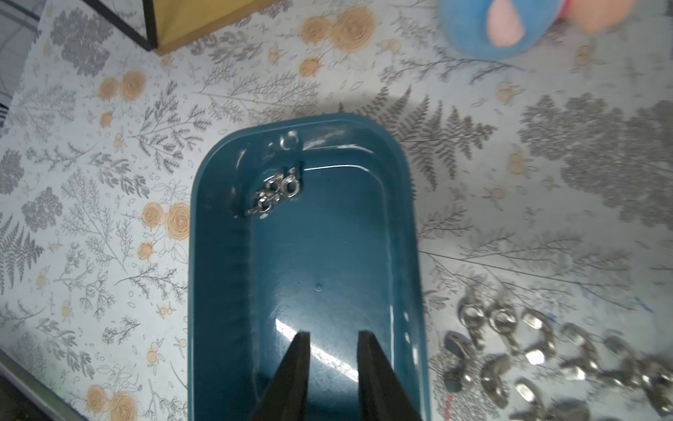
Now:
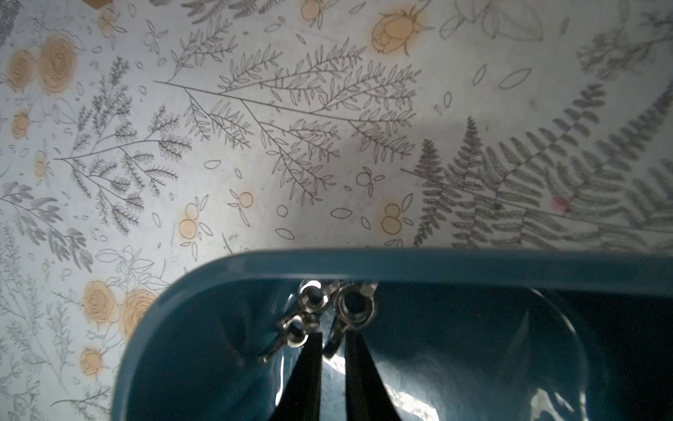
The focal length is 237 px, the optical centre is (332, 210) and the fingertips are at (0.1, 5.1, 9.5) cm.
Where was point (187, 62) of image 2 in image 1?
[210, 82]
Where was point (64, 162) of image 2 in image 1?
[134, 138]
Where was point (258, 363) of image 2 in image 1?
[245, 216]
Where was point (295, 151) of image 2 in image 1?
[265, 121]
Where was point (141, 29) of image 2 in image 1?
[185, 66]
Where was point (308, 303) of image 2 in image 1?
[269, 189]
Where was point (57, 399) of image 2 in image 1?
[120, 279]
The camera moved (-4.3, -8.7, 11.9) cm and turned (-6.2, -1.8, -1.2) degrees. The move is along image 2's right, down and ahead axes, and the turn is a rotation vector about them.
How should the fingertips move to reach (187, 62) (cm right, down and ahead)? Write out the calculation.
In image 1: (210, 82)
Lens distortion: small
Without the rotation = (210, 82) rotated by (6.2, 1.8, 1.2) degrees = (214, 46)
Disparity in x = 214 - 187 = 27 px
Pixels from centre = 214 - 332 = -118 px
Depth = (focal length * move right - pixels from centre * move ahead) / disparity = (237 * (-4.3) - (-118) * 11.9) / 27 = (-1019.1 - (-1404.2)) / 27 = 385.1 / 27 = 14.3 cm
Right of the camera: about -8.8 cm
Down from the camera: about -8.4 cm
Offset = (right, down, depth) - fingertips = (-8.8, -8.4, 14.3) - (0.1, 5.1, 9.5) = (-8.9, -13.5, 4.8) cm
Would closing now pinch that exact spot? no
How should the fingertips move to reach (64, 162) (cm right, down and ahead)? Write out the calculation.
In image 1: (134, 138)
Lens distortion: small
Without the rotation = (134, 138) rotated by (6.2, 1.8, 1.2) degrees = (141, 107)
Disparity in x = 141 - 64 = 77 px
Pixels from centre = 141 - 332 = -191 px
Depth = (focal length * move right - pixels from centre * move ahead) / disparity = (237 * (-4.3) - (-191) * 11.9) / 77 = (-1019.1 - (-2272.9)) / 77 = 1253.8 / 77 = 16.3 cm
Right of the camera: about -18.6 cm
Down from the camera: about -3.1 cm
Offset = (right, down, depth) - fingertips = (-18.6, -3.1, 16.3) - (0.1, 5.1, 9.5) = (-18.7, -8.2, 6.8) cm
Would closing now pinch that exact spot? no
